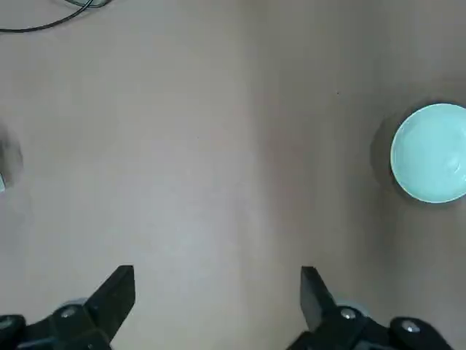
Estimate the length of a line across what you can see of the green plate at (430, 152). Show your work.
Actual size ≈ 19.4 cm
Edge pixels: (427, 106), (427, 202)
Size in pixels = 202 - 106 = 96 px
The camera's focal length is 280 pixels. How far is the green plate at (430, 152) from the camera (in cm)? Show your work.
Depth = focal length * actual size / size in pixels = 280 * 19.4 / 96 = 56.6 cm
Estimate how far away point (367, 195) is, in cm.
59.4
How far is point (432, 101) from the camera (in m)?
0.573
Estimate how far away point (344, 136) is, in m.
0.580
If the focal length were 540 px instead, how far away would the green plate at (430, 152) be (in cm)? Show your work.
Depth = focal length * actual size / size in pixels = 540 * 19.4 / 96 = 109.1 cm
